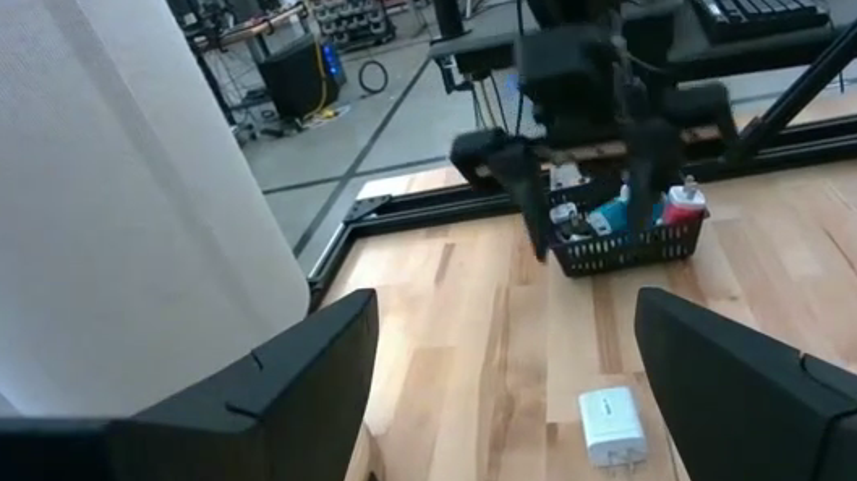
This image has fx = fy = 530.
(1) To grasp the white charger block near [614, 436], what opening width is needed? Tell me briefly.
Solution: roughly 1.4 inches
